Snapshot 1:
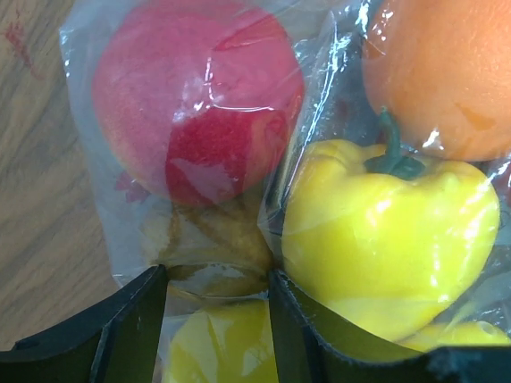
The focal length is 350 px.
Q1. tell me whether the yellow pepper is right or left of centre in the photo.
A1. right

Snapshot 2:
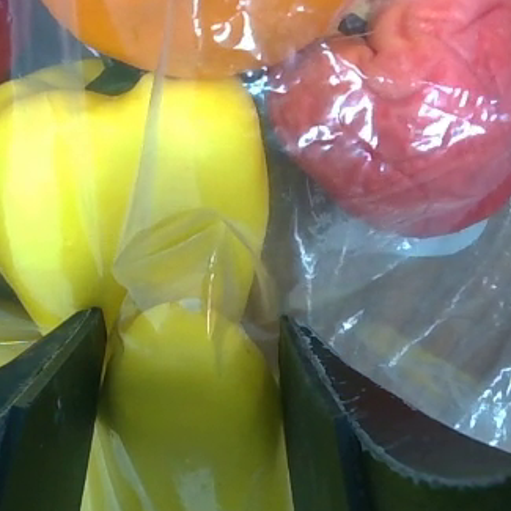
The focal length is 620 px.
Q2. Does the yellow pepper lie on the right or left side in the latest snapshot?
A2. left

